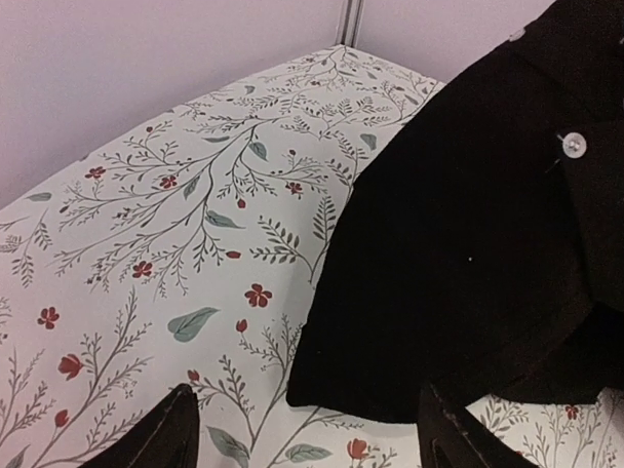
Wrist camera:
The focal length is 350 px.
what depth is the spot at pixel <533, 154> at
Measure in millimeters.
about 142 millimeters
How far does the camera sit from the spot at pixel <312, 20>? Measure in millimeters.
about 509 millimeters
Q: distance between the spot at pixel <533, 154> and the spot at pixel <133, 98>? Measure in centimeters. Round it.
about 36 centimeters
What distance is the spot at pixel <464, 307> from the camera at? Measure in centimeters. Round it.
about 16 centimeters
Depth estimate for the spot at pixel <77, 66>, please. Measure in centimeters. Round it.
about 24 centimeters
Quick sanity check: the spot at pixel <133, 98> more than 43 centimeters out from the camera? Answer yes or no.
no
